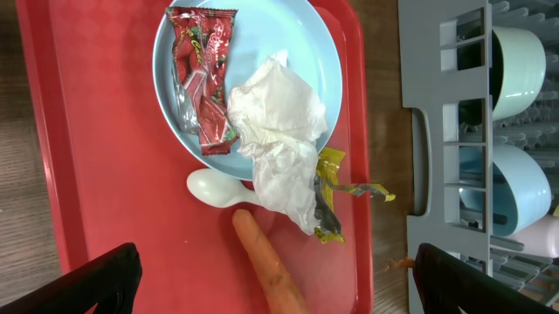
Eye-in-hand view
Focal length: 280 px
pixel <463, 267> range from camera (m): 0.074
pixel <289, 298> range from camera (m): 0.262
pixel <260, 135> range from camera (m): 0.232
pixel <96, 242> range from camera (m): 0.215
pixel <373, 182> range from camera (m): 0.364
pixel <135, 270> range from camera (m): 0.093
